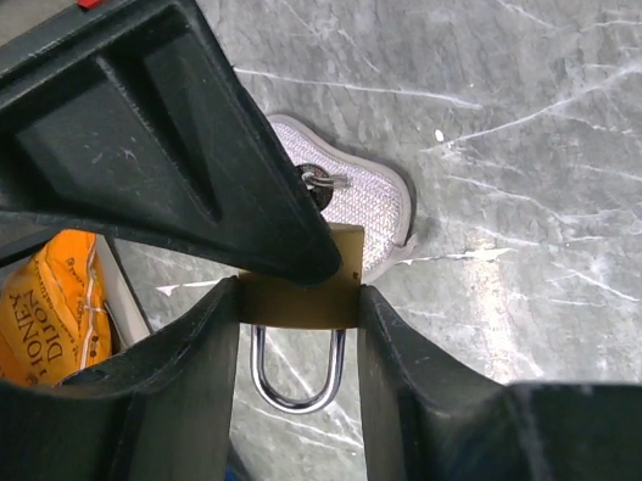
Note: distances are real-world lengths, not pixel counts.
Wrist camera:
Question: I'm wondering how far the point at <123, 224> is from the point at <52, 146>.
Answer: 2.4 cm

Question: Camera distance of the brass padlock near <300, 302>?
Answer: 13.7 cm

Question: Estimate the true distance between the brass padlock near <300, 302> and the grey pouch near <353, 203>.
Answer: 21.4 cm

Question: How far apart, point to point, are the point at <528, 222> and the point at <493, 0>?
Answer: 14.4 cm

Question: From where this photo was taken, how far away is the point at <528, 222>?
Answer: 31.0 cm

